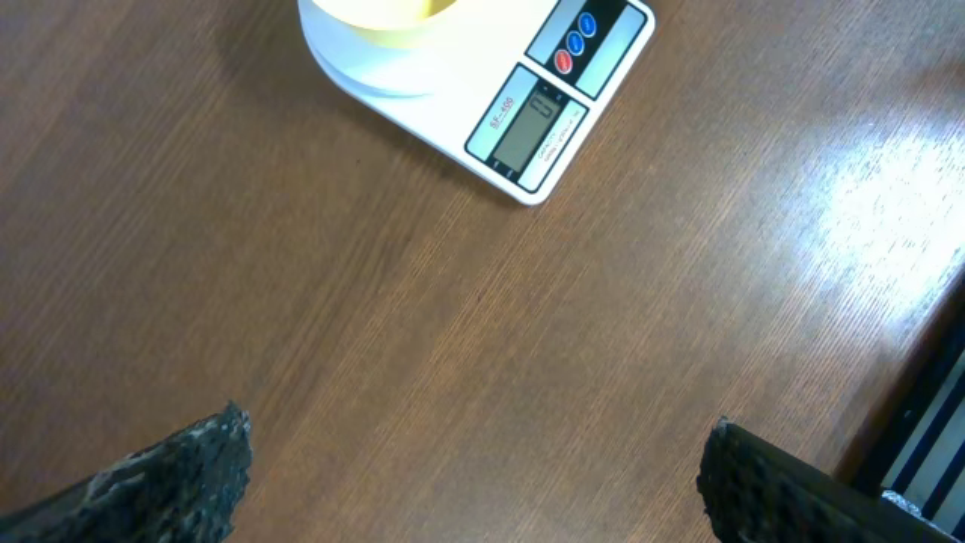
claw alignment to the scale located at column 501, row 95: right 0.012 metres / up 0.035 metres
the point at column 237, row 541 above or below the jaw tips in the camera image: below
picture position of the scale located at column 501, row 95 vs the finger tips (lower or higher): higher
